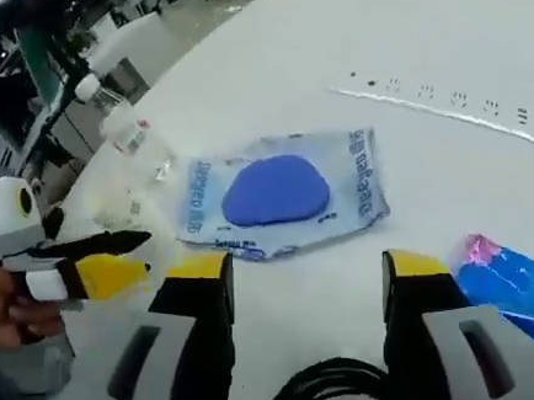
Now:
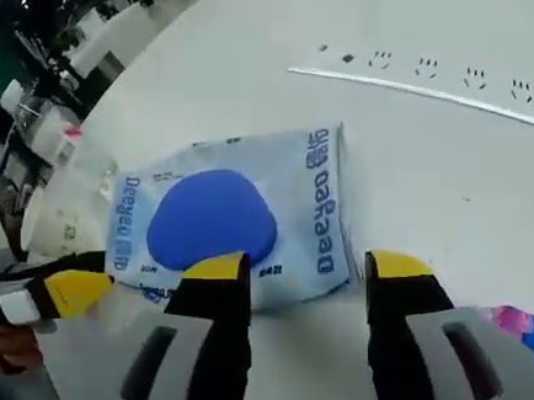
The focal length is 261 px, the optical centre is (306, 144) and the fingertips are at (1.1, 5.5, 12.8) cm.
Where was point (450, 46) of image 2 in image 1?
[457, 74]
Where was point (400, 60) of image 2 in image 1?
[411, 83]
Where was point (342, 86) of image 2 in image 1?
[370, 104]
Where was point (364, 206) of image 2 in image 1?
[391, 181]
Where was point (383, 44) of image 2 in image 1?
[396, 72]
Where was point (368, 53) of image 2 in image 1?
[385, 79]
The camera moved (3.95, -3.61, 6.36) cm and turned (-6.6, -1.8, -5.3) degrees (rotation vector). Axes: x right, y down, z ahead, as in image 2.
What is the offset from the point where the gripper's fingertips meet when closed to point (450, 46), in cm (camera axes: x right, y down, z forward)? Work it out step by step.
Same point in image 1: (457, 74)
Lens distortion: too large to triangulate
Depth: about 22.9 cm
Right of the camera: about 15.2 cm
Down from the camera: about -10.4 cm
Offset = (right, down, depth) - fingertips = (15.2, -10.4, 22.9) - (1.1, 5.5, 12.8) = (14.1, -15.9, 10.1) cm
Would the fingertips close on that exact spot? no
